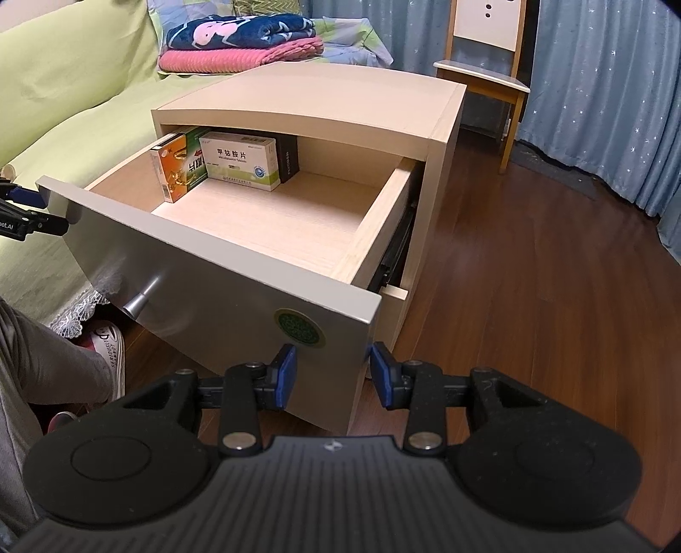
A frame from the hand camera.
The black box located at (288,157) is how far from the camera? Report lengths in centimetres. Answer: About 41.1cm from the camera.
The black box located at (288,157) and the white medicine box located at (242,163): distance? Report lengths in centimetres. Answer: They're about 6.4cm apart.
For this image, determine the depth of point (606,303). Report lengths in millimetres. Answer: It's about 732mm away.
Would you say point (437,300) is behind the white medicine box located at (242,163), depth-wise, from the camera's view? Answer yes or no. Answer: yes
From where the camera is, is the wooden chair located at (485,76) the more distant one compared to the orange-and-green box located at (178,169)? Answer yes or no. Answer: yes
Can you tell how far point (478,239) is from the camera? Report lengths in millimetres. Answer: It's about 925mm away.
